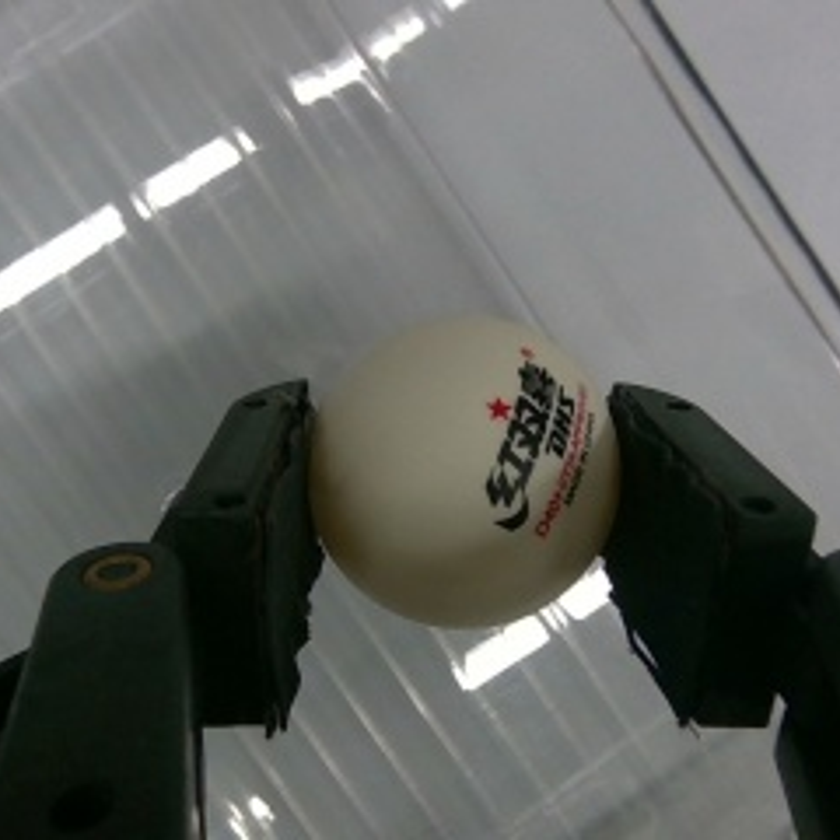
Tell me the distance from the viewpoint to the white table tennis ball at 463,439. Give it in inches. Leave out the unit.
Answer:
3.3
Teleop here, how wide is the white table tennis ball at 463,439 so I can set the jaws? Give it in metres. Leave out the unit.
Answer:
0.037
